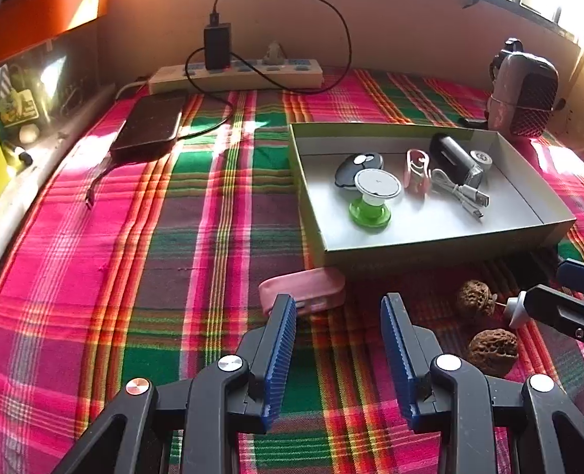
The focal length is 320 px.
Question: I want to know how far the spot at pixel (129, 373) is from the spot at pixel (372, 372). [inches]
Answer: 5.4 in

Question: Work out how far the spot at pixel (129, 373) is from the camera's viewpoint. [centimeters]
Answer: 15.1 cm

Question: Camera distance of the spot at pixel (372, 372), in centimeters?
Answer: 15.8 cm

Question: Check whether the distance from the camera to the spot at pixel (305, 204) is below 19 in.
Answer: yep

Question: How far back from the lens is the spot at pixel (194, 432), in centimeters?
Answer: 5.7 cm

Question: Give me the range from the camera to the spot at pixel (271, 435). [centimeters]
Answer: 13.5 cm

